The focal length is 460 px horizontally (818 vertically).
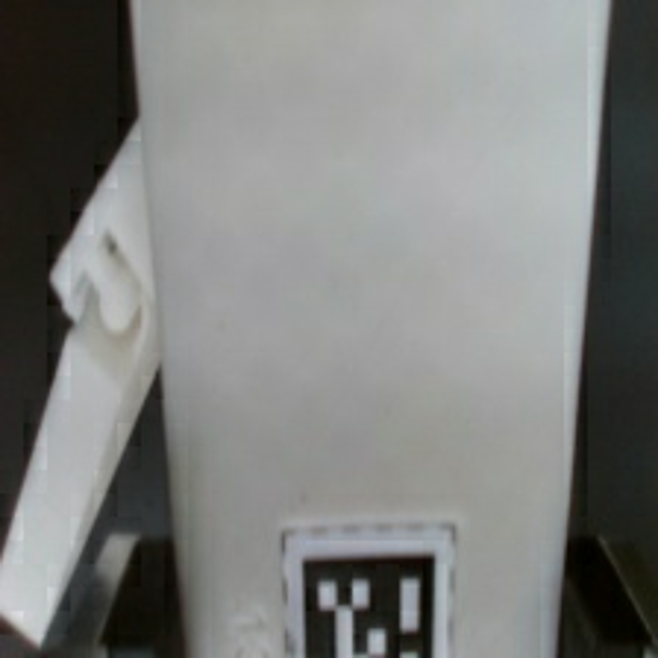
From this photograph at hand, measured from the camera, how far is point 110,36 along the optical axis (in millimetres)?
200
